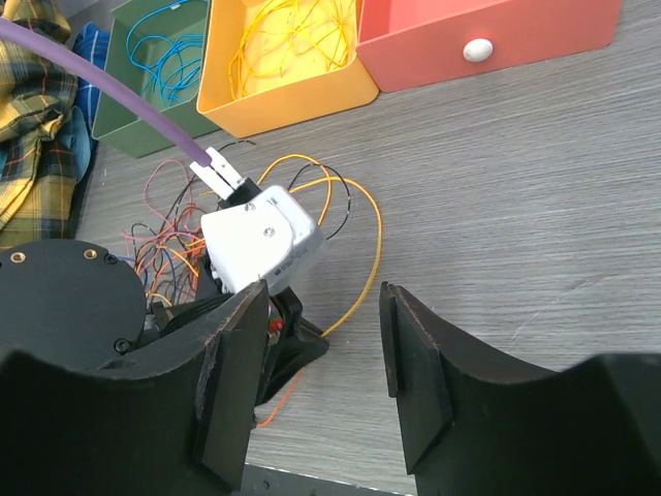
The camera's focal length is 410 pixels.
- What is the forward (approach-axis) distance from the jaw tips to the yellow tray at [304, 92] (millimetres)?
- Around 266 mm
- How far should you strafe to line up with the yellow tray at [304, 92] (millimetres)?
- Left 24 mm
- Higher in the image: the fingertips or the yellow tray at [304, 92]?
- The yellow tray at [304, 92]
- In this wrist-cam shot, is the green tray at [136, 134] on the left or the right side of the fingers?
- Left
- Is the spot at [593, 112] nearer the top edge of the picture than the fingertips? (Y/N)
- Y
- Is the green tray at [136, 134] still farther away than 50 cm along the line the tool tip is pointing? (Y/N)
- N
